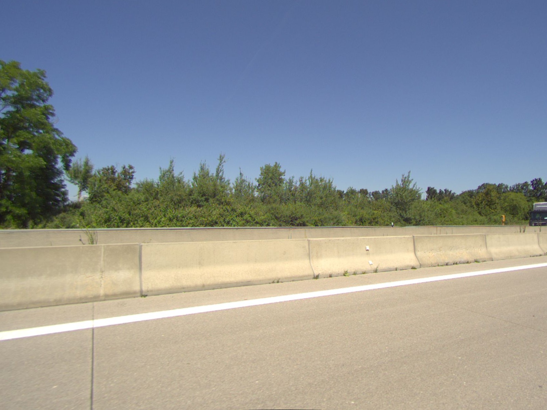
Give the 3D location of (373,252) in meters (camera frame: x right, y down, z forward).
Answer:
(2.55, 1.16, 8.47)

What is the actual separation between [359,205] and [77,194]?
33326 millimetres

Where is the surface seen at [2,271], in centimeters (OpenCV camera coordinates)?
(-386, 91, 495)

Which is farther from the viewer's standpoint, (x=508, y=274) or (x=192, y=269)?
(x=508, y=274)

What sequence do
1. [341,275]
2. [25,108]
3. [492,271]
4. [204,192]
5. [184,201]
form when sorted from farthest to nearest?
[204,192] → [184,201] → [25,108] → [492,271] → [341,275]

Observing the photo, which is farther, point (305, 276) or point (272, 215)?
point (272, 215)

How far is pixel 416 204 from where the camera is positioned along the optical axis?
4469cm

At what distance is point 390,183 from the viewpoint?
1819 inches

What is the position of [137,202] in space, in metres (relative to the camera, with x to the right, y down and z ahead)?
(-11.85, -0.23, 30.02)

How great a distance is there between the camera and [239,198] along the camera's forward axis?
36.0 metres

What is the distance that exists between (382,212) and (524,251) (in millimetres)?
31521

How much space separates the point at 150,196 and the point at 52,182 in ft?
29.1

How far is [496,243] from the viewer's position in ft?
37.0

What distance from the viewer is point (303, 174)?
44525 mm

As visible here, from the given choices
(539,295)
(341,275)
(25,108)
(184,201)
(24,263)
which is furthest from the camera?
(184,201)

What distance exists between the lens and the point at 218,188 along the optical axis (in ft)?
115

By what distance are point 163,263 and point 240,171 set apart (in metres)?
38.4

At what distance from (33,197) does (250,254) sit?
25747 mm

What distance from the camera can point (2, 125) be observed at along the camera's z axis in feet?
85.8

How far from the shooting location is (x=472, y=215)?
53.9 metres

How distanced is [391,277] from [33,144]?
27.2 metres

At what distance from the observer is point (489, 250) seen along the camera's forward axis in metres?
10.8

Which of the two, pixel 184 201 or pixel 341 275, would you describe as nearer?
pixel 341 275
